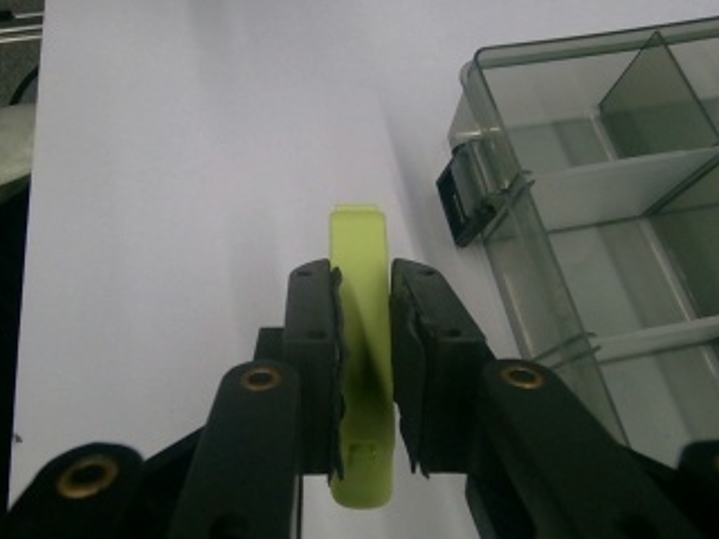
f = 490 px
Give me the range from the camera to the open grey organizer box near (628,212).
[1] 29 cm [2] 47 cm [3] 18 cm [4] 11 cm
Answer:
[3]
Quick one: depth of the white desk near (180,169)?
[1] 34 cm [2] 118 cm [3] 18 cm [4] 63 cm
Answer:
[3]
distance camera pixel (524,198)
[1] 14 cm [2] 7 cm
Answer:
[1]
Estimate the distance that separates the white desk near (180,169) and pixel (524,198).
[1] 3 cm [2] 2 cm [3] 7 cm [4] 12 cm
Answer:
[4]
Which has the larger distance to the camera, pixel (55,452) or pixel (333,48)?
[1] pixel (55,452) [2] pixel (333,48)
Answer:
[2]
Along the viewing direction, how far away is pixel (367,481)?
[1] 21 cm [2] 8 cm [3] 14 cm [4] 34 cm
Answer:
[2]
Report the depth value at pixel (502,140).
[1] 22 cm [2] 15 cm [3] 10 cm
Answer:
[2]
